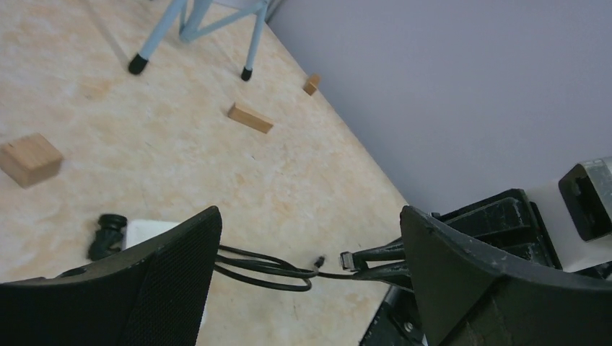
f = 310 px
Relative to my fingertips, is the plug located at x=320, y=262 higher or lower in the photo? Lower.
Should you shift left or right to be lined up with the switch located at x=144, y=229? Left.
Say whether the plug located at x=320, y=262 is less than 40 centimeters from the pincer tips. Yep.
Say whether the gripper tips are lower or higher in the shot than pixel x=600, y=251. Higher.
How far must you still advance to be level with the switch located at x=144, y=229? 0.066 meters.
